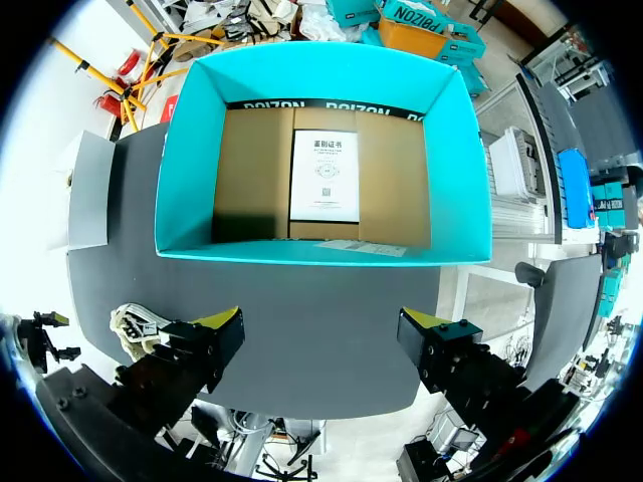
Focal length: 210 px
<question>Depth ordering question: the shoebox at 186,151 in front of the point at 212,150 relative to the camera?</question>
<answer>Yep</answer>
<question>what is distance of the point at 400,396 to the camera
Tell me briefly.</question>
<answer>358 millimetres, roughly.</answer>
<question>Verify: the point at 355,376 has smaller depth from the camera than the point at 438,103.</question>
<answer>Nope</answer>
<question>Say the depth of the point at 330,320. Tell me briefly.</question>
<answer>Roughly 351 millimetres.</answer>
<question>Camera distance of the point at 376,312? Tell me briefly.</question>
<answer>The point at 376,312 sits about 352 millimetres away.</answer>
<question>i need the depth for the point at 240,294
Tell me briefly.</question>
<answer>About 348 millimetres.</answer>
